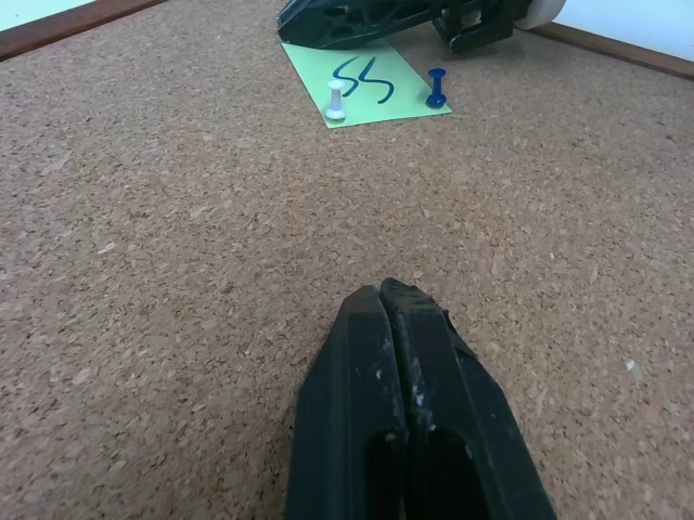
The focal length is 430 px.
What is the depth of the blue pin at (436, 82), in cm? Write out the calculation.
True span ≈ 1.5 cm
Edges: (436, 68), (436, 107)
Span in the image = 107 − 68 = 39 px
Distance = focal length × true span ÷ span in the image = 430 × 1.5 ÷ 39 = 16.5 cm
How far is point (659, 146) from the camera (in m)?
0.167
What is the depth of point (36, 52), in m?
0.171
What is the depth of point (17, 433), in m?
0.081
